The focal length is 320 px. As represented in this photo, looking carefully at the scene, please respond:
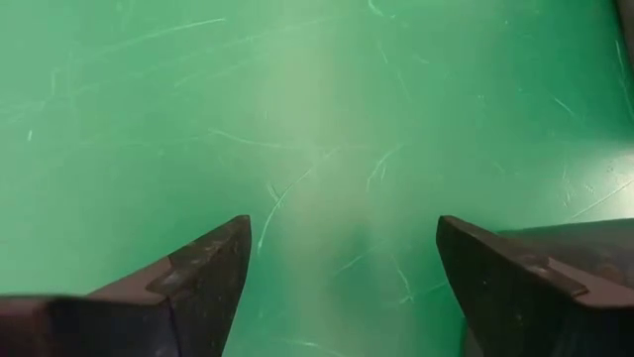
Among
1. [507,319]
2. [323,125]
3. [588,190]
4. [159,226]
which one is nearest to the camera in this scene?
[507,319]

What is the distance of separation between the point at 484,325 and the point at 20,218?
0.491ft

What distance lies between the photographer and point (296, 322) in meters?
0.12

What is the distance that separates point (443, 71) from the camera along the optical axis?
15.9 centimetres

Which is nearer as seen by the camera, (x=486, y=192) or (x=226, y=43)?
(x=226, y=43)

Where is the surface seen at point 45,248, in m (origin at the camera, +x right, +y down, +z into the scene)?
(-0.094, 0.024, 0.109)

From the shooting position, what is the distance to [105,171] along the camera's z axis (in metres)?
0.12

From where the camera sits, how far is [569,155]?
0.561 feet

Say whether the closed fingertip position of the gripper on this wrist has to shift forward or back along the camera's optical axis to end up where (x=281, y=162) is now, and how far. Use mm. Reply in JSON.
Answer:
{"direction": "forward", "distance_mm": 24}

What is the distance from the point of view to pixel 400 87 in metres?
0.15

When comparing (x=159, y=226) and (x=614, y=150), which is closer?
(x=159, y=226)

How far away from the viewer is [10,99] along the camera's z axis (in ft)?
0.37

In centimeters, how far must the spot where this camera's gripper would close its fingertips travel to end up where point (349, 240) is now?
2.7

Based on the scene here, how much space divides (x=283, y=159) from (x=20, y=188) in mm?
93

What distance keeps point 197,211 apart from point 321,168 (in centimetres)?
5.3

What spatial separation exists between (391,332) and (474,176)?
0.08 metres

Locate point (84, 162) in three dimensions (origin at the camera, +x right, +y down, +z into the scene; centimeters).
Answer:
(-8.5, -0.6, 11.6)

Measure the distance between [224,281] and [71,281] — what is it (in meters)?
0.07

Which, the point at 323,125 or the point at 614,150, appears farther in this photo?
the point at 614,150

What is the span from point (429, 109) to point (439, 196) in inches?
1.66

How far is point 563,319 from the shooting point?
0.195ft

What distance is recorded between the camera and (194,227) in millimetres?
121

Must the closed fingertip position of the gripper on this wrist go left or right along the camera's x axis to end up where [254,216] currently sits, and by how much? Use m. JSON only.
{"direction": "left", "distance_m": 0.036}

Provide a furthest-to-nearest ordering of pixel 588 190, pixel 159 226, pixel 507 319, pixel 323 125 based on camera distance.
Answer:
pixel 588 190
pixel 323 125
pixel 159 226
pixel 507 319

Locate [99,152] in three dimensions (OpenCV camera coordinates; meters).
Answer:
(-0.081, -0.010, 0.117)

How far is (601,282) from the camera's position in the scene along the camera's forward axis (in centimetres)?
6.5

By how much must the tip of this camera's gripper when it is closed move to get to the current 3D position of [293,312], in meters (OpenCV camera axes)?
(-0.020, 0.034, 0.016)
